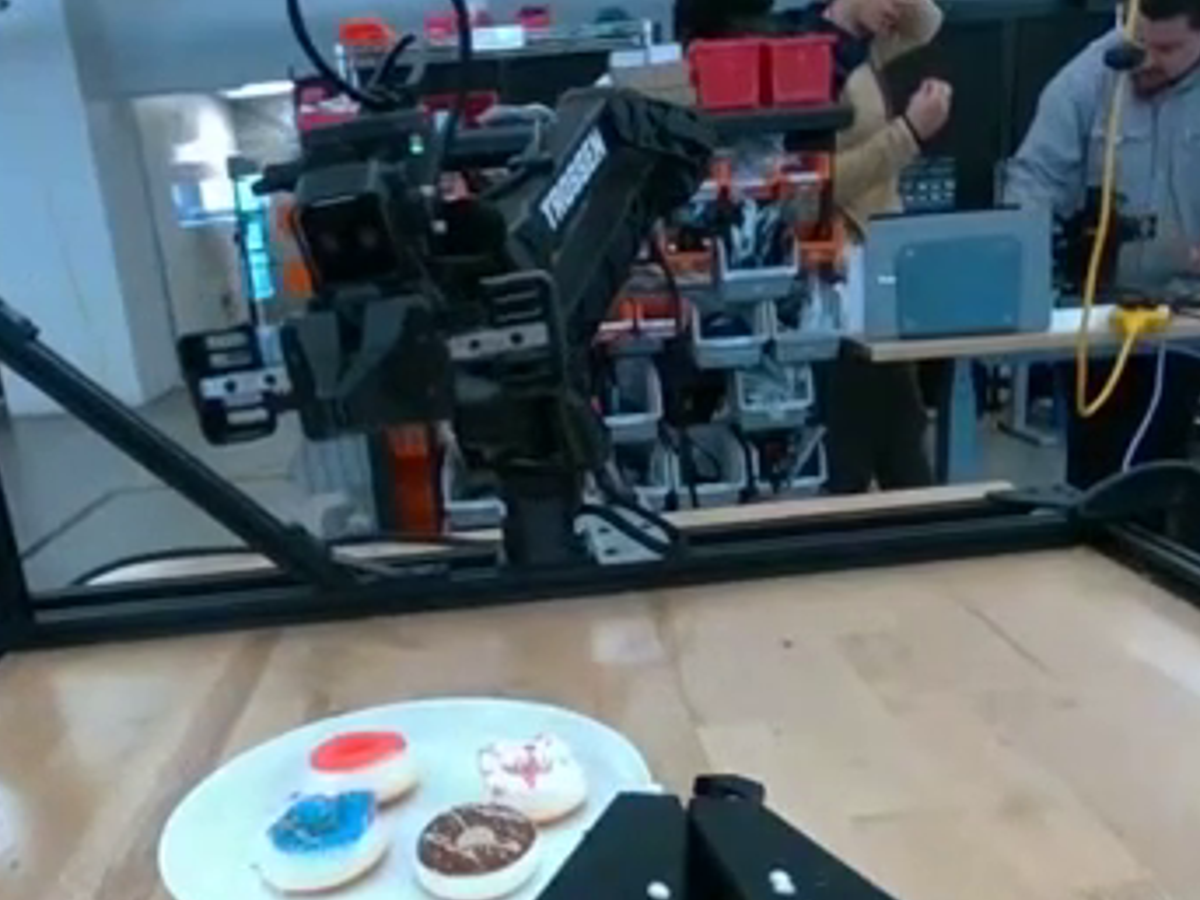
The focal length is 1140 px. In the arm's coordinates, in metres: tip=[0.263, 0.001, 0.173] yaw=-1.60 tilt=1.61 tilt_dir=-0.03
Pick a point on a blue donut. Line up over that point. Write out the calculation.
Blue donut: pixel (327, 824)
Spot straight below the gripper: below the picture
Offset right in the picture ≈ -0.121 m
Offset up in the picture ≈ 0.293 m
Picture right, in the arm's axes = (cos(yaw), sin(yaw)) = (cos(-1.60), sin(-1.60)) = (-0.029, -1.000)
Picture up, in the arm's axes = (-sin(yaw), cos(yaw)) = (1.000, -0.029)
Move = offset right × picture right + offset up × picture up = -0.121 × (-0.029, -1.000) + 0.293 × (1.000, -0.029) = (0.297, 0.113) m
Target = tip + move = (0.263, 0.001) + (0.297, 0.113) = (0.560, 0.114) m
Length of the move = √(0.297² + 0.113²) = 0.318 m
Lined up to begin with (within 0.02 m)? 0.318 ≥ 0.02, so no
